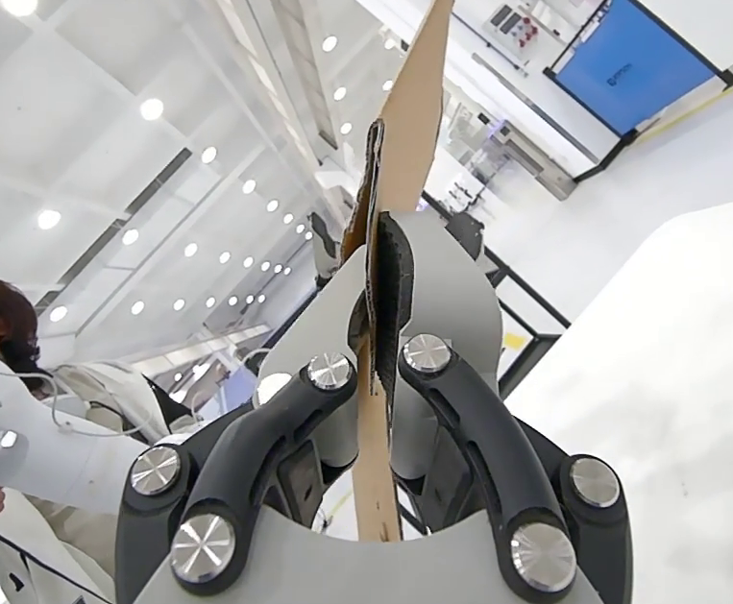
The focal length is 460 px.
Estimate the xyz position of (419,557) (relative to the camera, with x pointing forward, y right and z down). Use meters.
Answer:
(0.063, 0.006, 0.033)

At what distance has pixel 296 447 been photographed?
0.080m

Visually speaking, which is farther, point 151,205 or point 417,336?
point 151,205

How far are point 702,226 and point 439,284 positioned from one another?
2.140 feet

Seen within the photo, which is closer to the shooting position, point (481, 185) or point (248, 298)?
point (481, 185)

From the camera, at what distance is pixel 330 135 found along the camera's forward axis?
5450 mm

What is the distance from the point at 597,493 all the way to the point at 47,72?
3722mm

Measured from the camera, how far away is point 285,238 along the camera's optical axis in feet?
19.346

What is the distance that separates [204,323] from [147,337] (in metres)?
0.607

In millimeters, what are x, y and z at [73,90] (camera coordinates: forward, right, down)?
(3034, -1994, -1405)

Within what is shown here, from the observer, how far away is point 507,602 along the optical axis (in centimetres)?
5.8

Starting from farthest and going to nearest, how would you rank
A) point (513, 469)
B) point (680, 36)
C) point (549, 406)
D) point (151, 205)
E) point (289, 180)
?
point (289, 180) → point (151, 205) → point (680, 36) → point (549, 406) → point (513, 469)

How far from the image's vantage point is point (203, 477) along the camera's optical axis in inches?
2.87

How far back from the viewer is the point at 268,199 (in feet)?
18.517

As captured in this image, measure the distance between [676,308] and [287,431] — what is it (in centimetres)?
56.5

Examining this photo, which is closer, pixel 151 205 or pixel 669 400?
pixel 669 400

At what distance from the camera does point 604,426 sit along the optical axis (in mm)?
481

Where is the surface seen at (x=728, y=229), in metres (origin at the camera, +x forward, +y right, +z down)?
(0.522, 0.439, -0.083)

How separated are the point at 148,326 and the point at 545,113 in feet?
15.684

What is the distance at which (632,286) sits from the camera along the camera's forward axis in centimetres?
64.2

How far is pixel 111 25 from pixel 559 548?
12.512ft

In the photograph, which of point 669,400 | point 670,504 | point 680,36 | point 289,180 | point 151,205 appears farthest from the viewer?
point 289,180

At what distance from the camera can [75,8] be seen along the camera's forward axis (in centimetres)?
265.2
